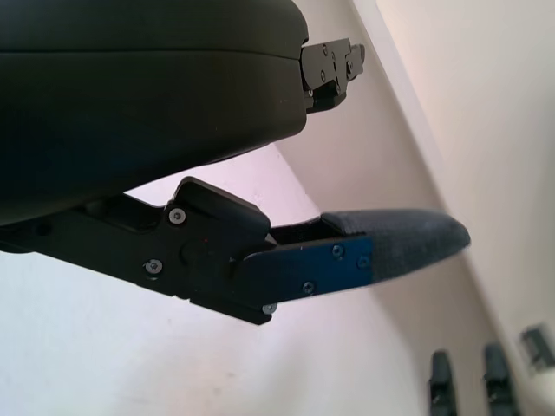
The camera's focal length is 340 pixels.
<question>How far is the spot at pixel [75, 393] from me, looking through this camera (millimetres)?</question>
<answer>~198 mm</answer>
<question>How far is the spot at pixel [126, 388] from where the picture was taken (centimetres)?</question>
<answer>~22.3 cm</answer>
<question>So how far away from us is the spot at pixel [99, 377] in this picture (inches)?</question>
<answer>~8.3 in</answer>
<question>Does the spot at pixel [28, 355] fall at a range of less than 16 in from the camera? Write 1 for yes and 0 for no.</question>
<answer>1</answer>
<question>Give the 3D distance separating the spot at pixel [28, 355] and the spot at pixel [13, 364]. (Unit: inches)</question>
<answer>~0.3 in</answer>
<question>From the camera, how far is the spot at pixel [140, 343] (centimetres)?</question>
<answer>~24.8 cm</answer>
